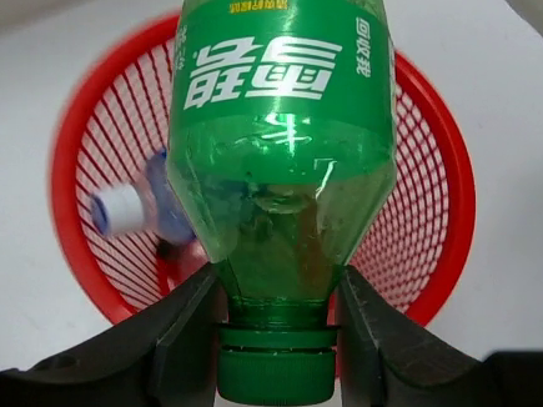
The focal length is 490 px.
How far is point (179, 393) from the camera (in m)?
0.094
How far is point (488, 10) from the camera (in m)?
0.678
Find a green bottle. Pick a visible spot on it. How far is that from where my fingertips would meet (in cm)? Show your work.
Where the fingertips would meet: at (280, 274), depth ≈ 14.9 cm
Green bottle: at (283, 165), depth ≈ 11.5 cm
Ahead = object depth − fingertip depth = 11.5 − 14.9 = -3.4 cm
Right of the fingertips ≈ 0.2 cm
Down from the fingertips ≈ -2.9 cm
Total distance = √(ahead² + right² + down²) = √((-3.4)² + 0.2² + (-2.9)²) = 4.5 cm
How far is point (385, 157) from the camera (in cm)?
12.9
